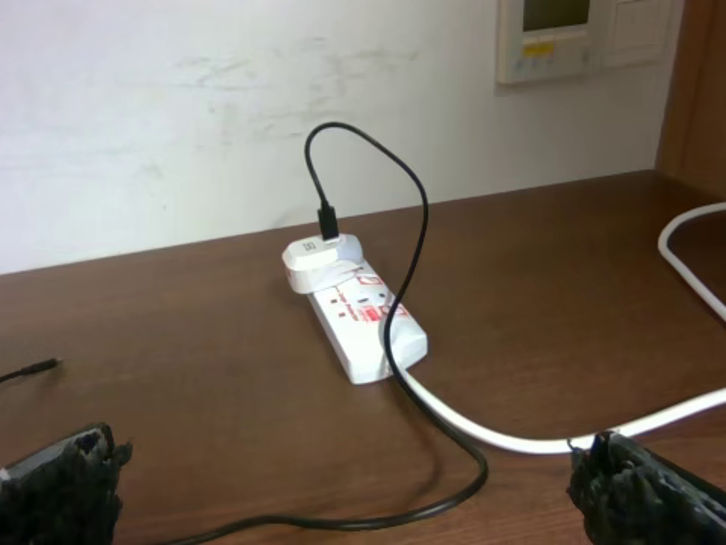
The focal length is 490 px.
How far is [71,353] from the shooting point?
0.44 meters

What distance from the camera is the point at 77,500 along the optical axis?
8.1 centimetres

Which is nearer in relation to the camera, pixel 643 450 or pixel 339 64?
pixel 643 450

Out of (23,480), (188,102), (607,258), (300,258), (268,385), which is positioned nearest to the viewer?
(23,480)

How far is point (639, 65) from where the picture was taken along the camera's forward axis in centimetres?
62.2

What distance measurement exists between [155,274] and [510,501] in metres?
0.44

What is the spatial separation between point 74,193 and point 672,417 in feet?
2.03

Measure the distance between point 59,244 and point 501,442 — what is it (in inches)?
21.98

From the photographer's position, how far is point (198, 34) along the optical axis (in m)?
0.52

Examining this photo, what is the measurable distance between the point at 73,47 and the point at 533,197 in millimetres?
560

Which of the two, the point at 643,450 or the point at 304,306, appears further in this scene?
the point at 304,306

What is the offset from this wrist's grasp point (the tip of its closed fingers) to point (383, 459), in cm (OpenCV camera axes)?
(1.4, 8.2, 21.3)

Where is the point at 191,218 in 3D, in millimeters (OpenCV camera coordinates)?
(-214, -67, 609)

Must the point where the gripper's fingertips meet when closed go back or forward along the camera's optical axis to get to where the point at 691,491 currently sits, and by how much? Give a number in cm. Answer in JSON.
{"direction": "back", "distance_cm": 2.7}

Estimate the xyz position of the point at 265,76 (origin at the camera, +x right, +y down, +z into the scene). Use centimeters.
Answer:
(-11.0, -22.0, 54.9)

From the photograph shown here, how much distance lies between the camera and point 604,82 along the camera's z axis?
24.61 inches

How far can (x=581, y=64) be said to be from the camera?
59.8cm

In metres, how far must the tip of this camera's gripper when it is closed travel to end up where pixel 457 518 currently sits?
0.21

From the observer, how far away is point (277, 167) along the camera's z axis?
600mm

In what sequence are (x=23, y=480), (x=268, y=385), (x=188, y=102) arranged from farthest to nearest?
(x=188, y=102) > (x=268, y=385) > (x=23, y=480)

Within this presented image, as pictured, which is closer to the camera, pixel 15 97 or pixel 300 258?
pixel 300 258

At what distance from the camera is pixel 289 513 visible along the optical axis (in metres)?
0.28

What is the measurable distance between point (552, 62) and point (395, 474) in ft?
1.70

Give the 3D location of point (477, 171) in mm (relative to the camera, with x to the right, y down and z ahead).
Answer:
(150, -133, 650)

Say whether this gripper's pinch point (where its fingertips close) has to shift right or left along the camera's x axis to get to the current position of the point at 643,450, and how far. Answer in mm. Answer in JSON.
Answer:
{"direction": "right", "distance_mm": 48}

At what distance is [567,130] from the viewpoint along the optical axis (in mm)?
648

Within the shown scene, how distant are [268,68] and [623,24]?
0.42m
